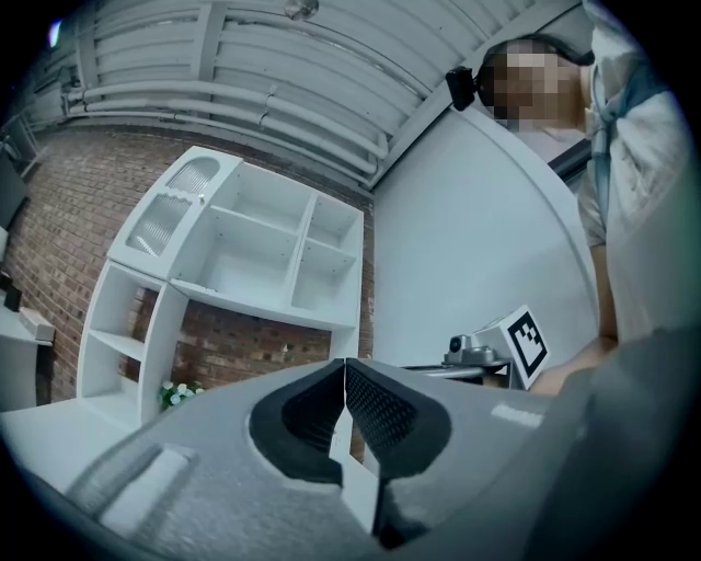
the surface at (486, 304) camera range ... 21.1in
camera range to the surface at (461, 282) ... 25.8in
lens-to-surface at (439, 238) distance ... 31.7in
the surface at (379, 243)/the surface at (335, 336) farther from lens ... the surface at (379, 243)
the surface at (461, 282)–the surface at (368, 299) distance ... 23.8in
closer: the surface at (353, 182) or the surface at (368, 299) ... the surface at (368, 299)
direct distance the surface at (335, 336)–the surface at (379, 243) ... 31.8in
